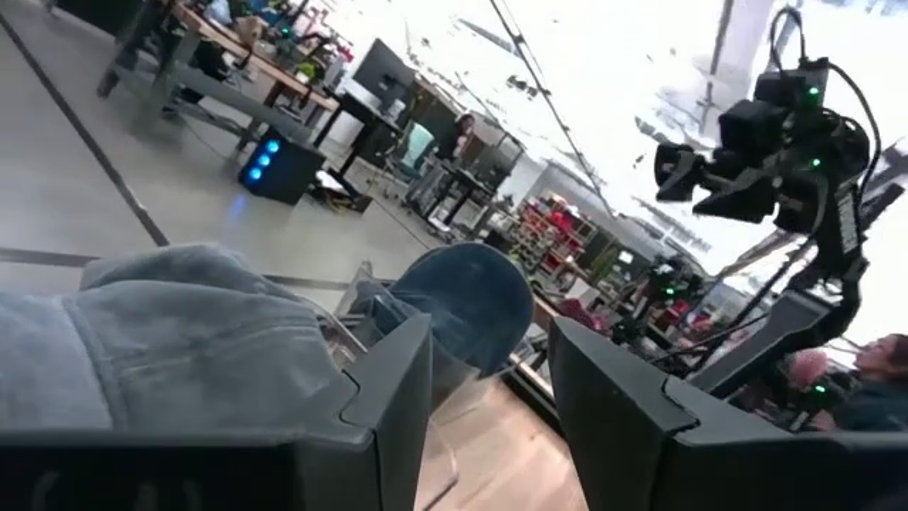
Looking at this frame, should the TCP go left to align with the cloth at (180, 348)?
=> yep
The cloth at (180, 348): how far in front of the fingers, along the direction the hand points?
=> 2in
